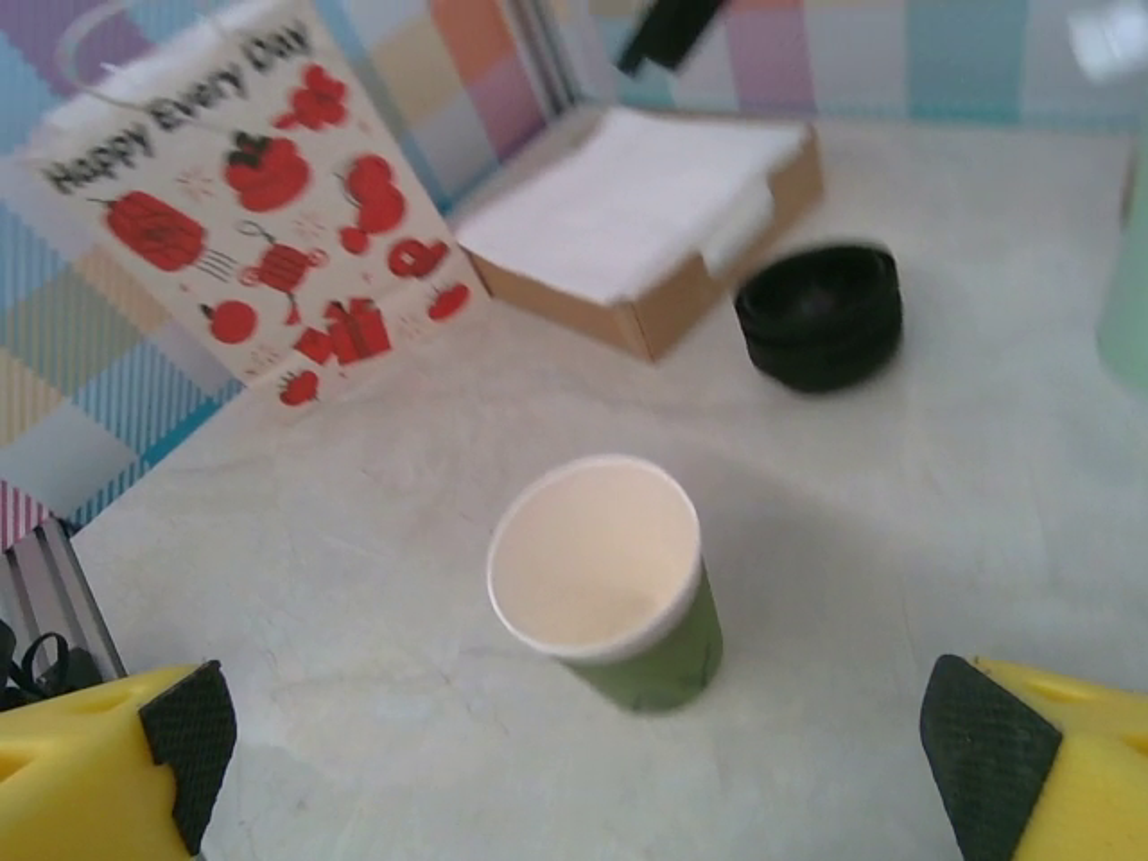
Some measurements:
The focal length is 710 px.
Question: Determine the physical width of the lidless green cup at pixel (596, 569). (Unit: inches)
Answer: 3.2 inches

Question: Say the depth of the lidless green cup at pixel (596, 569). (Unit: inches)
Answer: 12.7 inches

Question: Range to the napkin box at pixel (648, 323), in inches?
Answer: 18.5 inches

